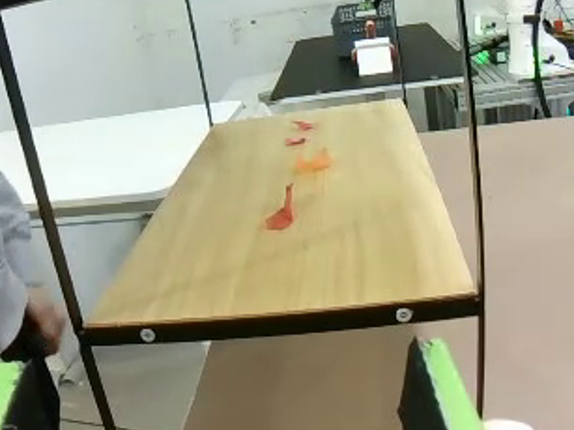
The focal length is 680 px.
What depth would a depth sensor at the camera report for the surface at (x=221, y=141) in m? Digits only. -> 0.61
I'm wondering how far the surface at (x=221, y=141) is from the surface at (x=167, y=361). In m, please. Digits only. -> 1.66
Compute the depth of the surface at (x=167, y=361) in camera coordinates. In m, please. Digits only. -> 2.15
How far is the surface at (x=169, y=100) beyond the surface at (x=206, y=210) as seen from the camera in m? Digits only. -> 3.13
